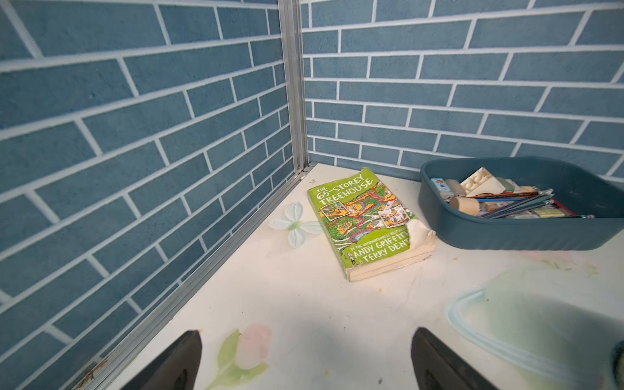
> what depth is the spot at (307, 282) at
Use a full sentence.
The camera depth at the spot at (307, 282) is 30.1cm.
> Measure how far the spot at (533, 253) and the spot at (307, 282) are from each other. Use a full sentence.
The real-world distance between the spot at (533, 253) and the spot at (307, 282) is approximately 32.7cm.
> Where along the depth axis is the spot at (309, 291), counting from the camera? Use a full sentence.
In this image, the depth of the spot at (309, 291) is roughly 29.0cm.
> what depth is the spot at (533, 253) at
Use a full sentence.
In camera coordinates, the spot at (533, 253) has a depth of 31.3cm.
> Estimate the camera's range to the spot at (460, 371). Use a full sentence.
The distance between the lens and the spot at (460, 371) is 6.6cm.
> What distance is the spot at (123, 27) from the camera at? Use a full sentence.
The spot at (123, 27) lies at roughly 22.9cm from the camera.
